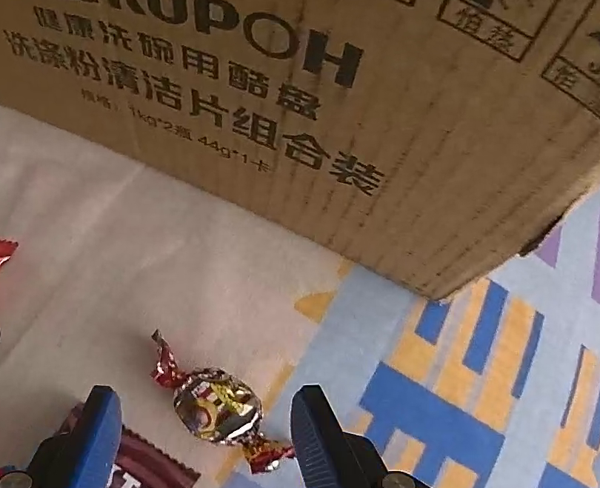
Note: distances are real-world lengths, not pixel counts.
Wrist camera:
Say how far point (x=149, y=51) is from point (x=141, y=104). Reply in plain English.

The segment joining point (x=149, y=51) and point (x=141, y=104) has a length of 2.7 cm.

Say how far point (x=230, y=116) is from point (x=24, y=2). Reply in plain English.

The segment joining point (x=230, y=116) and point (x=24, y=2) has a length of 7.2 cm.

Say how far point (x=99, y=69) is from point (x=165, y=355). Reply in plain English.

The segment joining point (x=99, y=69) and point (x=165, y=355) has a length of 9.3 cm.

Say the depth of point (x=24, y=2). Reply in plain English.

As far as I can tell, point (x=24, y=2) is 10.3 cm from the camera.

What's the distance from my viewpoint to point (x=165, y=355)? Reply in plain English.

The distance between the lens and point (x=165, y=355) is 13.8 cm.

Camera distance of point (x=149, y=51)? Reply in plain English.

As far as I can tell, point (x=149, y=51) is 10.8 cm from the camera.

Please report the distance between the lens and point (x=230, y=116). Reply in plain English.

Looking through the camera, point (x=230, y=116) is about 12.1 cm away.

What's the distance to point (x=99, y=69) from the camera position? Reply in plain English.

Point (x=99, y=69) has a depth from the camera of 12.3 cm.

